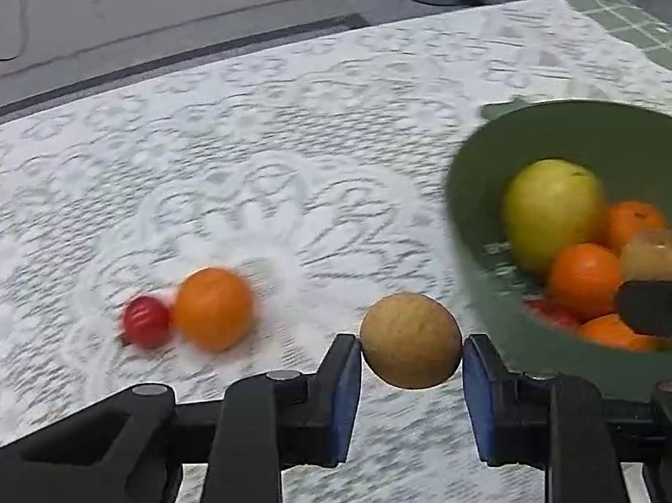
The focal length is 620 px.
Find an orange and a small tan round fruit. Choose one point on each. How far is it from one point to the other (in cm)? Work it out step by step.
Orange: at (211, 314), depth ~ 31.0 cm
Small tan round fruit: at (408, 332), depth ~ 14.9 cm
Gap in the image plane ~ 11.0 cm
Depth gap = 31.0 - 14.9 = 16.1 cm
Straight-line distance = sqrt(gap in the image plane**2 + depth gap**2) = sqrt(11.0**2 + 16.1**2) = 19.5 cm
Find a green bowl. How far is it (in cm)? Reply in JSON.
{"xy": [646, 154], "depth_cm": 38.0}
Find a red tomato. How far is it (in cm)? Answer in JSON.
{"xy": [148, 314], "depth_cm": 31.8}
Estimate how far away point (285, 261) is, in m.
0.382
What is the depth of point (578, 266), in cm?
31.6
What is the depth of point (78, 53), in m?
1.525
